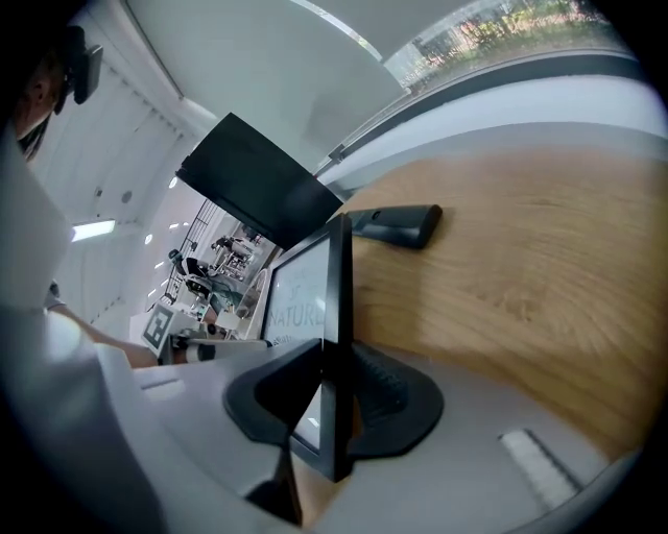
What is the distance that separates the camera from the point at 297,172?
736mm

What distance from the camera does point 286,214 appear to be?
30.37 inches

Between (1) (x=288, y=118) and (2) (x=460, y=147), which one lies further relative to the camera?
(1) (x=288, y=118)

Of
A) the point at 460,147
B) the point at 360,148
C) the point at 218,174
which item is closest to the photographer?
the point at 460,147

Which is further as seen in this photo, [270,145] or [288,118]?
[288,118]

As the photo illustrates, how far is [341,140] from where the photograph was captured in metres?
0.848

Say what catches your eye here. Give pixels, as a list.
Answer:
- remote (397,222)

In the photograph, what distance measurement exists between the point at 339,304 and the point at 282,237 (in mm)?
755

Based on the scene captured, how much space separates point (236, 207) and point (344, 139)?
29.12 inches

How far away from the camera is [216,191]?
2.007ft

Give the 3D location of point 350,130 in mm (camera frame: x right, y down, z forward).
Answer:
(91, -736, 729)

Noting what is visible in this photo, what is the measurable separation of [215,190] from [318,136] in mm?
769

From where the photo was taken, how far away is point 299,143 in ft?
3.739

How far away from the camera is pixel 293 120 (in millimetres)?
877

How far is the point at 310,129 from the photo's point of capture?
2.948 ft

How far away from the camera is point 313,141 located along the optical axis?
100.9 cm

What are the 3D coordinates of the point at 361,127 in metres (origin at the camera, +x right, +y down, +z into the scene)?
(0.143, -0.696, 0.661)

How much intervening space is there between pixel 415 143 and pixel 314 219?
0.593 metres
